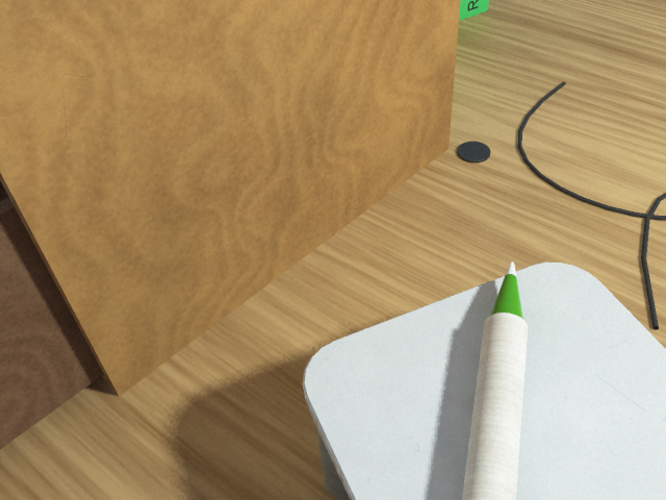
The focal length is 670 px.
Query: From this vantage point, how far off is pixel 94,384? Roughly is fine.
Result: 0.37 m
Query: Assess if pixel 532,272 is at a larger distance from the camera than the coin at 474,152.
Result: Nope
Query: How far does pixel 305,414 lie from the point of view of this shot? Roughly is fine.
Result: 0.35 m
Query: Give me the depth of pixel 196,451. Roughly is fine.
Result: 0.34 m
